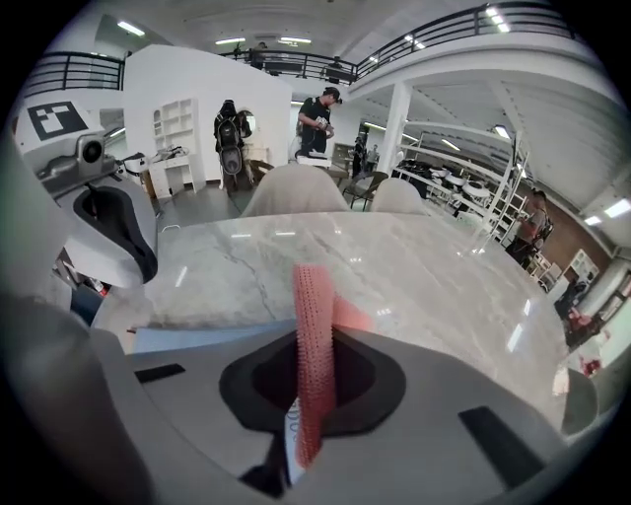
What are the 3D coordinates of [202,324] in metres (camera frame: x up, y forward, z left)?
(-0.078, 0.126, 0.123)

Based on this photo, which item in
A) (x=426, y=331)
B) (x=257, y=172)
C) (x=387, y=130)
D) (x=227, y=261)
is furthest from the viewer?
(x=387, y=130)

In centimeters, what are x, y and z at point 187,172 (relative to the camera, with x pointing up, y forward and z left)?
(170.3, 237.7, 281.4)

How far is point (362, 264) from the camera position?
23.2 cm

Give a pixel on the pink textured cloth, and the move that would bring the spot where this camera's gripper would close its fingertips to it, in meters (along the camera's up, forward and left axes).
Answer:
[313, 336], offset (0.005, -0.030, -0.004)

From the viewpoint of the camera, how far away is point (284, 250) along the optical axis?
0.237m

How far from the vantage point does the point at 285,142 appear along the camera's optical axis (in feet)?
8.857

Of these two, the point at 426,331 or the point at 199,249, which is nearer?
the point at 426,331

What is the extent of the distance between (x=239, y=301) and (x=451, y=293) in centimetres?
32.2

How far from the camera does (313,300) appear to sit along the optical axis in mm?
89

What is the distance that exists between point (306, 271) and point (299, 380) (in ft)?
0.243

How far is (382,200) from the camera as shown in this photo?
0.639 metres

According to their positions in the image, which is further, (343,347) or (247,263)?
(247,263)

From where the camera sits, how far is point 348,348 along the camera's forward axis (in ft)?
0.241

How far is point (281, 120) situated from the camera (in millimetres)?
2403

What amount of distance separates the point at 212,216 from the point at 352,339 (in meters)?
2.461

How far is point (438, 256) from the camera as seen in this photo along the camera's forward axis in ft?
0.916

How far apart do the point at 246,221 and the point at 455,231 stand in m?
0.671
